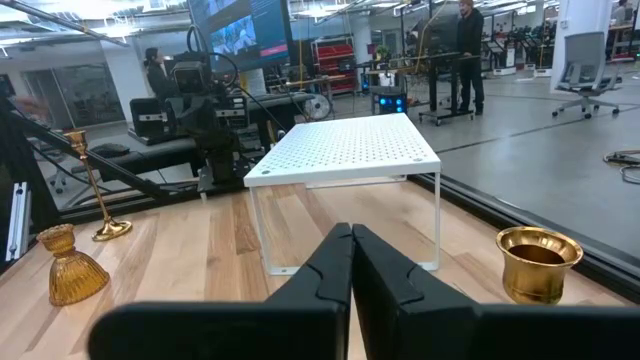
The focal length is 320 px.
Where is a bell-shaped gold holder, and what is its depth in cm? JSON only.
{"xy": [78, 278], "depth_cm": 42.3}
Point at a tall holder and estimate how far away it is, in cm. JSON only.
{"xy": [114, 229], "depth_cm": 60.1}
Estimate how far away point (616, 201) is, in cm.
217.6
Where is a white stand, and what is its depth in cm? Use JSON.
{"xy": [372, 146], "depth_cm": 43.0}
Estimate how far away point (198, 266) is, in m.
0.463
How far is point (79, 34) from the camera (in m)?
3.800
